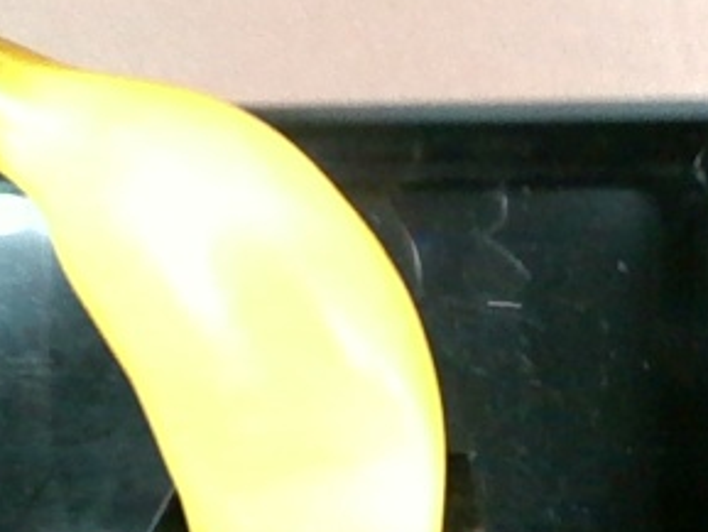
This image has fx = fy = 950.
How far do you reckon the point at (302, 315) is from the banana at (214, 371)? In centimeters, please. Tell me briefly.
Close to 1.2cm.
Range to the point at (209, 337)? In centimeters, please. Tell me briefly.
Roughly 11.4cm.
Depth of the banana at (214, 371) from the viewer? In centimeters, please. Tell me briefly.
11.5cm, roughly.
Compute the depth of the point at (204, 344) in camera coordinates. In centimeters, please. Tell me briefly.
11.4cm, roughly.
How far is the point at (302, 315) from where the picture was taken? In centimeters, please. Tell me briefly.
Looks like 11.4cm.
